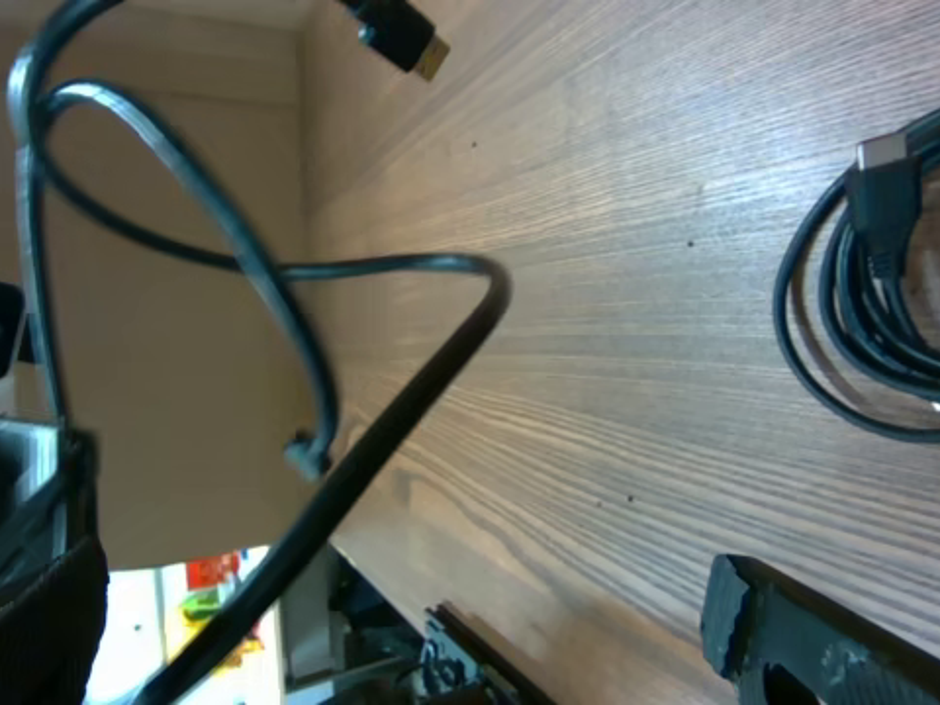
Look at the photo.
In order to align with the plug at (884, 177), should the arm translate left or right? right
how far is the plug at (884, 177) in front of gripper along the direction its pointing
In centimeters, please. 15.0 centimeters
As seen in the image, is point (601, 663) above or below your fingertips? below
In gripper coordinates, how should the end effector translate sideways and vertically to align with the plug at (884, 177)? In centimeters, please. right: 16.0 centimeters, up: 3.6 centimeters
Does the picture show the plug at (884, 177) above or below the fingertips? above
